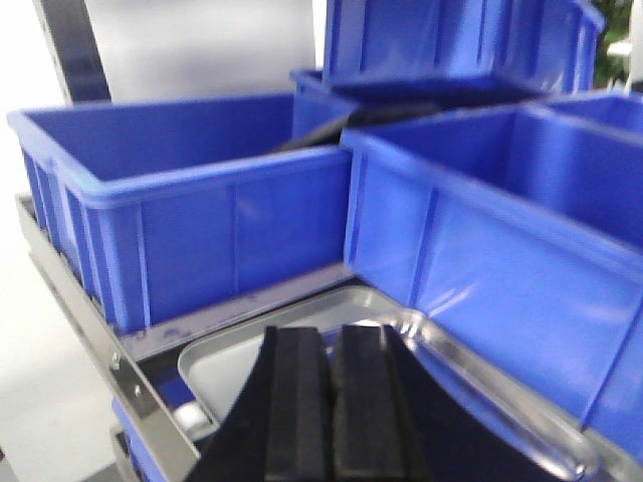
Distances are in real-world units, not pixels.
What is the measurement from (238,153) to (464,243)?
46.8cm

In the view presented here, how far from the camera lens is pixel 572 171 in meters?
0.71

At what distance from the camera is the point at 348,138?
57.8 cm

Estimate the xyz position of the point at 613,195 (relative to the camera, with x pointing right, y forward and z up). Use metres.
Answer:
(0.392, 0.675, 0.041)

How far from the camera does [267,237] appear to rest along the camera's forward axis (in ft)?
1.94

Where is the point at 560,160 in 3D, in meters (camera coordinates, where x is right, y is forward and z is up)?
(0.344, 0.723, 0.095)

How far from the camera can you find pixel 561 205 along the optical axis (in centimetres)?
73.6

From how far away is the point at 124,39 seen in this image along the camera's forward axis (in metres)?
0.86

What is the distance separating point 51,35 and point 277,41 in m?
0.40

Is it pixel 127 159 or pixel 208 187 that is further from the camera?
pixel 127 159

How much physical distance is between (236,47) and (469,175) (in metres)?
0.52

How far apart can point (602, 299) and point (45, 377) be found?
3.482 feet

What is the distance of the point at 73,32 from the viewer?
80.7 cm

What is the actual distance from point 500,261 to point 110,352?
38.4 centimetres

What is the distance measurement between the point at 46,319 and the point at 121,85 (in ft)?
1.61

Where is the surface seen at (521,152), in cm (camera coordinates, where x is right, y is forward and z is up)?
(30.7, 76.5, 11.3)

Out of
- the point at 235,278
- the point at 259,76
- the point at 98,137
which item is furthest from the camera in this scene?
the point at 259,76

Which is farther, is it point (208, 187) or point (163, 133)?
point (163, 133)

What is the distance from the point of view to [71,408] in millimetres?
1113

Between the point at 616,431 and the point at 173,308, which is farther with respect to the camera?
the point at 173,308

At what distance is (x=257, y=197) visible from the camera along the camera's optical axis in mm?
559

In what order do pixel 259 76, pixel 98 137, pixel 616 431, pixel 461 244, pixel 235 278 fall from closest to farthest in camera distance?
1. pixel 616 431
2. pixel 461 244
3. pixel 235 278
4. pixel 98 137
5. pixel 259 76

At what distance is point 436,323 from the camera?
550 millimetres
